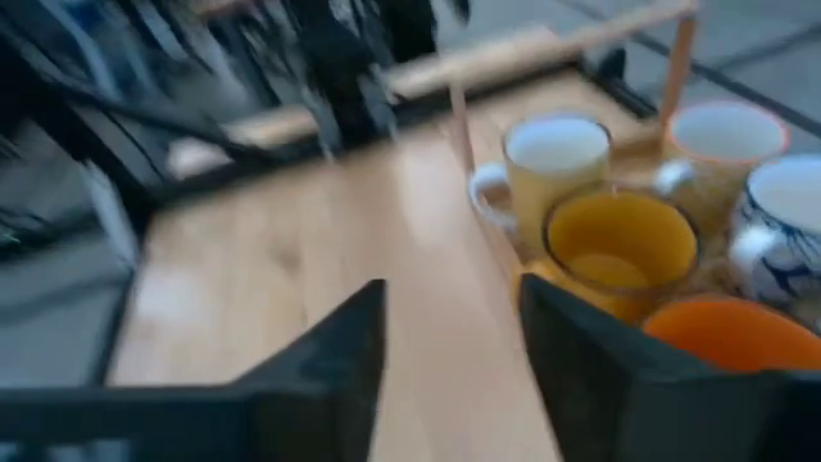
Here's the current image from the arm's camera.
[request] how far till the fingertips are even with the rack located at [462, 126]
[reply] 38.4 centimetres
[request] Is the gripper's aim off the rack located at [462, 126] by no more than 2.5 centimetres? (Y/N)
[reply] N
